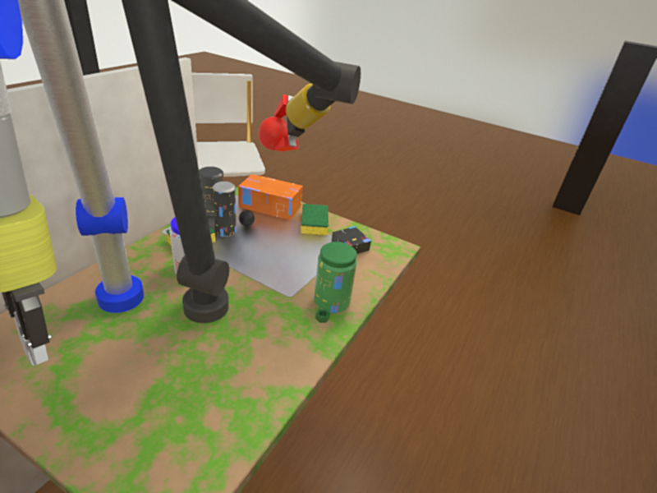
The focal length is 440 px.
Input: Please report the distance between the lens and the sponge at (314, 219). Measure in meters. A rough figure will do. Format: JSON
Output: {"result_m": 1.17}
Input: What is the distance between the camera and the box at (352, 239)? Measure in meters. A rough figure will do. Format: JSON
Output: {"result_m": 1.11}
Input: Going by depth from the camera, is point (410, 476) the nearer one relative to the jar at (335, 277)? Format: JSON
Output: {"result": false}
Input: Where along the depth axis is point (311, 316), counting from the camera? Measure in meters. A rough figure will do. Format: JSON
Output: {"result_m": 0.91}
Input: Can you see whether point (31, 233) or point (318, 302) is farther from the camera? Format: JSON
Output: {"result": "point (318, 302)"}
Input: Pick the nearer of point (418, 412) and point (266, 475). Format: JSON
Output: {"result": "point (266, 475)"}
